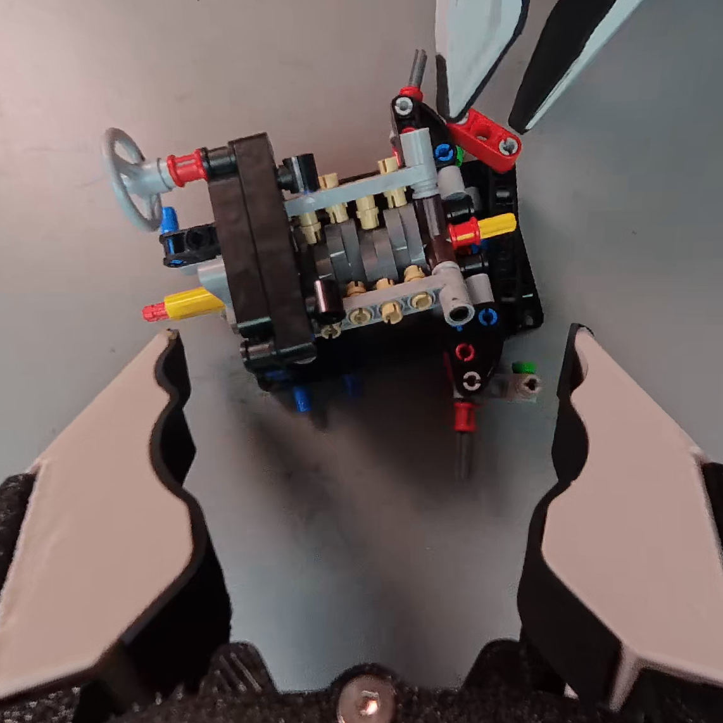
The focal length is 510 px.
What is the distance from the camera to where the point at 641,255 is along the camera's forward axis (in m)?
0.163

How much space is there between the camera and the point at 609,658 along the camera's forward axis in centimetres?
6.1

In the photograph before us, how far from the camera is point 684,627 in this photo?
0.196ft

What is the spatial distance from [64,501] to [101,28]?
17.3 centimetres

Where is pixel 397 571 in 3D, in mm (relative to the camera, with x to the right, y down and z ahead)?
(12, 64, 152)

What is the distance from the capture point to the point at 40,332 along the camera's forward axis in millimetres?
168

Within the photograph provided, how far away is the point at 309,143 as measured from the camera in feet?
0.569

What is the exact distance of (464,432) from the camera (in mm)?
153

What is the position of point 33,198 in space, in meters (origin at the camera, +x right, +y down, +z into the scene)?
(-0.105, -0.052, 0.174)

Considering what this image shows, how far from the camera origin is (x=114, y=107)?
0.178 metres

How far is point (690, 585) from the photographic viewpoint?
0.064m

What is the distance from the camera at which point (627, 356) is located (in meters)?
0.158

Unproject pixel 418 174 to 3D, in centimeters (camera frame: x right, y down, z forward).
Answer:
(1.6, -4.8, 13.2)
